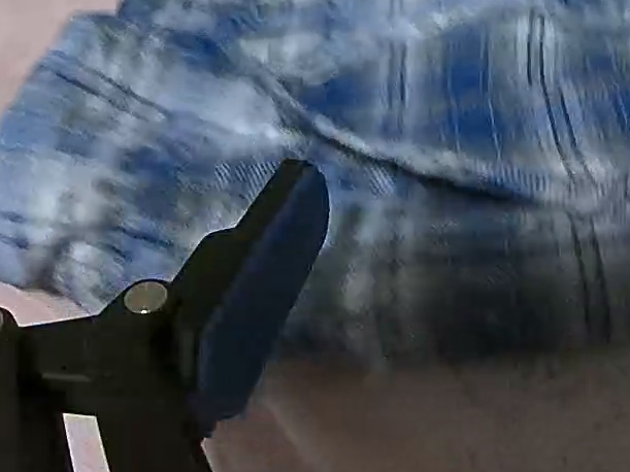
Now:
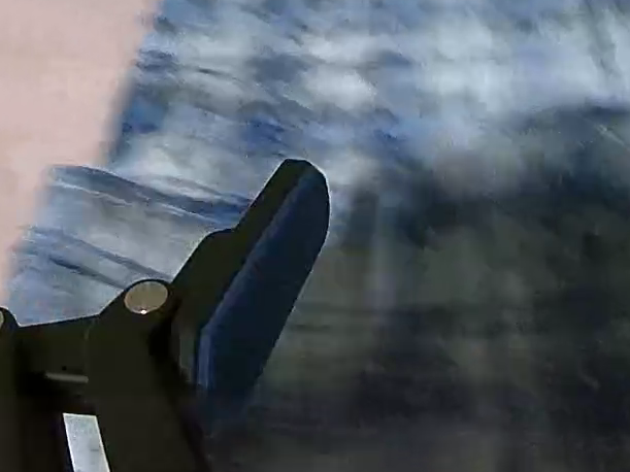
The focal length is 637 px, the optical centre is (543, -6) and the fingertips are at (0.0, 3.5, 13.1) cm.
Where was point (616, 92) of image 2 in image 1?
out of view
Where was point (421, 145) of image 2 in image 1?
[356, 24]
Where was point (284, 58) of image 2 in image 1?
out of view
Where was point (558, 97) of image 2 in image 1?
out of view
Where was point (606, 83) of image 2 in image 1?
out of view
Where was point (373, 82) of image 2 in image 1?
out of view
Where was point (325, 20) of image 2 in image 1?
out of view
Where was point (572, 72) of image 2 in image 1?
out of view
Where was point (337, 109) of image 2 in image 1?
[293, 4]
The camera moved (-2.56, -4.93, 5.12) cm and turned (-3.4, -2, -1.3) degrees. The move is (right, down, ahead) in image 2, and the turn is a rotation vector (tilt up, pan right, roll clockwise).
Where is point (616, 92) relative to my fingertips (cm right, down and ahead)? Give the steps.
Same point in image 1: out of view, so can't triangulate
Estimated depth ≈ 19.6 cm
Right of the camera = (x − centre x) × depth / focal length = (616 − 543) × 19.6 / 637 = 2.2 cm
Down from the camera = (y − centre y) × depth / focal length = (92 − (-6)) × 19.6 / 637 = 3.0 cm
Offset = (right, down, depth) − fingertips = (2.2, 3.0, 19.6) − (0.0, 3.5, 13.1) = (2.2, -0.5, 6.5) cm
If I closed now, would that point be between the fingertips? no
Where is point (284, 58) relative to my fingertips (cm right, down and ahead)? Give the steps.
Same point in image 1: out of view, so can't triangulate
Estimated depth ≈ 19.8 cm
Right of the camera ≈ -8.6 cm
Down from the camera ≈ 2.1 cm
Offset = (right, down, depth) − fingertips = (-8.6, 2.1, 19.8) − (0.0, 3.5, 13.1) = (-8.6, -1.4, 6.7) cm
If I closed now, would that point be between the fingertips? no
